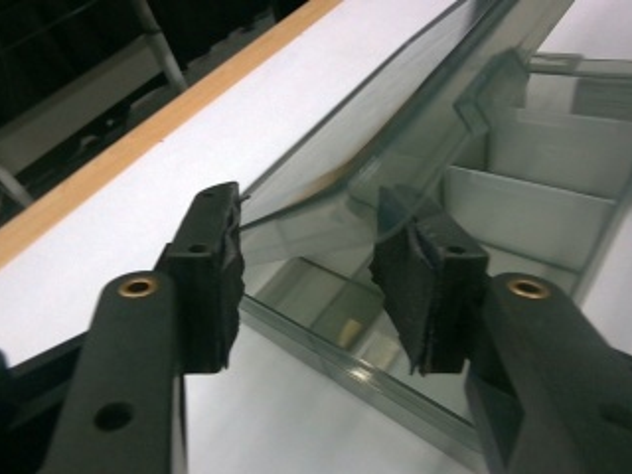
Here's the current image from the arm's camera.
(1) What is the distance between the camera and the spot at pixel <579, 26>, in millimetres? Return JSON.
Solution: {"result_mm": 333}
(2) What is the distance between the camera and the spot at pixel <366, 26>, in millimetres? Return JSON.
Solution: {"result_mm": 427}
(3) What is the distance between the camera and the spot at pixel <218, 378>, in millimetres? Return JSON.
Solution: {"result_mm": 192}
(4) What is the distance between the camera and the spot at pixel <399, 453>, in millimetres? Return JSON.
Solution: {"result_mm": 156}
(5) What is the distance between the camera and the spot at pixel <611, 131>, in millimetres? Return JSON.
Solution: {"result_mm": 188}
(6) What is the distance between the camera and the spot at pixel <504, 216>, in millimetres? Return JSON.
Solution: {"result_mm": 188}
